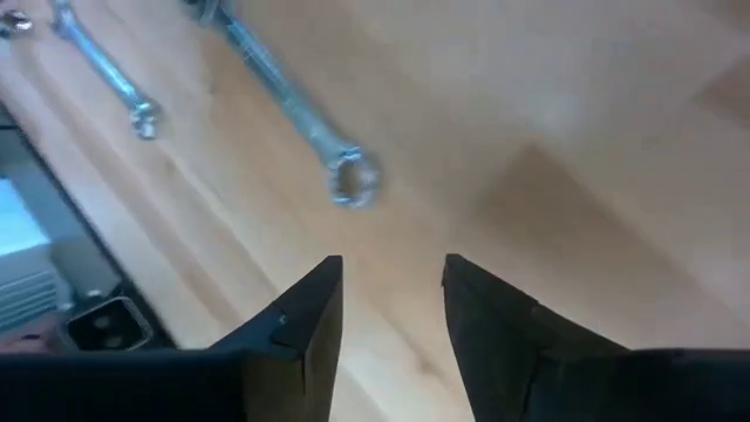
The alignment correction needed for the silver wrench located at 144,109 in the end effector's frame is 13.7 centimeters left and 3.3 centimeters up.
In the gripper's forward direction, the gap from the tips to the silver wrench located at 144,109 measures 11.9 centimeters.
